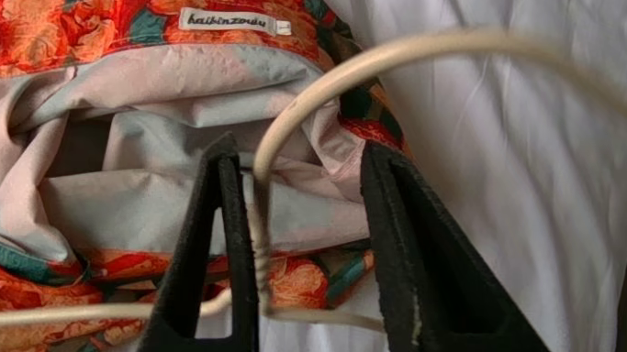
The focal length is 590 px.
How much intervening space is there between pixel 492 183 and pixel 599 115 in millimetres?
125

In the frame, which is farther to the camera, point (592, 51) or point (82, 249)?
point (592, 51)

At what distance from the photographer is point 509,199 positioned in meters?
0.484

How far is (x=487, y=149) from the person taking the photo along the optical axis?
0.478m

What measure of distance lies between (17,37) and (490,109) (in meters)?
0.345

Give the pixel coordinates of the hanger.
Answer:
(317,93)

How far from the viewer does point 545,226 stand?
49.6 centimetres

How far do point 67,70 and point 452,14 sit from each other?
11.50 inches

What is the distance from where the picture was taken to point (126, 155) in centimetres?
32.9

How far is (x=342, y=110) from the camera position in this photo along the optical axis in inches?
14.11

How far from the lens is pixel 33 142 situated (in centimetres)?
30.3

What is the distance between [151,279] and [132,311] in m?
0.026

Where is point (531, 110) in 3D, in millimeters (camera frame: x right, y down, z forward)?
(175, -53, 493)

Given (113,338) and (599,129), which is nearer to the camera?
(113,338)

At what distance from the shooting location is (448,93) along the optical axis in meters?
0.468

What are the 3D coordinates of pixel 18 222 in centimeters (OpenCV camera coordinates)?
(-14.3, 2.2, 27.5)

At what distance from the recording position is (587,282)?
0.510 meters

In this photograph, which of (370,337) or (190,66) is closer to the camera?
(190,66)
